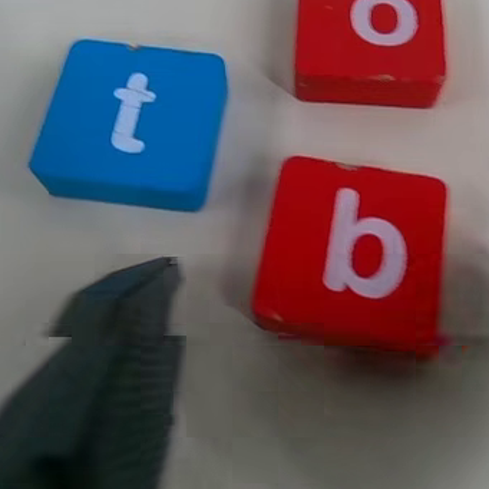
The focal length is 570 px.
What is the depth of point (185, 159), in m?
0.101
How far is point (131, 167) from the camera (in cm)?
10.0
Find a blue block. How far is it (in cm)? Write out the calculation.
Position in the image: (131, 126)
Edges: (48, 114), (217, 135)
Size in the image = sqrt((217 - 48)^2 + (135 - 114)^2) = 170 px
Actual size ≈ 3.1 cm
Distance = focal length * actual size / size in the image = 570 * 3.1 / 170 = 10.4 cm
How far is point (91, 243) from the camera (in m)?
0.104
